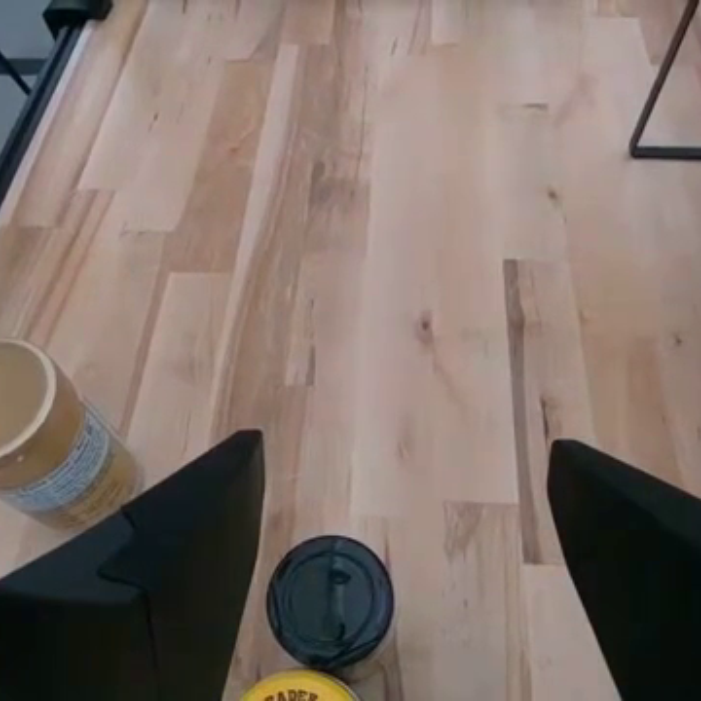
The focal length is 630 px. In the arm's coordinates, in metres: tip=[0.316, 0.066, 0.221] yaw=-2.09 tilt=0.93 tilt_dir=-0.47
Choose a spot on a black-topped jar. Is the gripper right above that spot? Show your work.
Black-topped jar: pixel (330, 592)
Where the gripper would land: (406, 647)
Gap right in the image: about -0.027 m
Gap up in the image: about 0.003 m
Image right, in the arm's axes = (cos(yaw), sin(yaw)) = (cos(-2.09), sin(-2.09)) = (-0.496, -0.868)
Image up, in the arm's axes = (-sin(yaw), cos(yaw)) = (0.868, -0.496)
Move = gap right * image right + gap up * image up = -0.027 * (-0.496, -0.868) + 0.003 * (0.868, -0.496) = (0.016, 0.022) m
New position = tip + move = (0.316, 0.066) + (0.016, 0.022) = (0.332, 0.088) m
Length of the move = sqrt(0.016^2 + 0.022^2) = 0.027 m
Lined up (within 0.02 m)? 0.027 >= 0.02, so no
